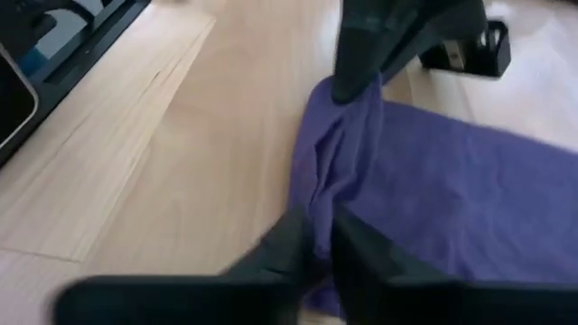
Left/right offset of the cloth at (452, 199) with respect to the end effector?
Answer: 6.8 centimeters right.
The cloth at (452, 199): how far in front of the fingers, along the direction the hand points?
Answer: 3.1 centimeters.
